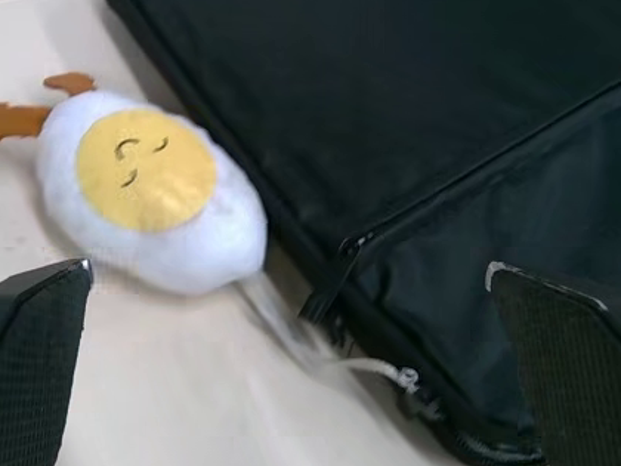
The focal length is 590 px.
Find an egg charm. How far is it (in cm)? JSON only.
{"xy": [142, 190], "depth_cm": 19.9}
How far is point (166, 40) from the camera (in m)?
0.268
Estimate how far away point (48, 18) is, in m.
0.311
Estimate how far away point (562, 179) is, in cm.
22.8
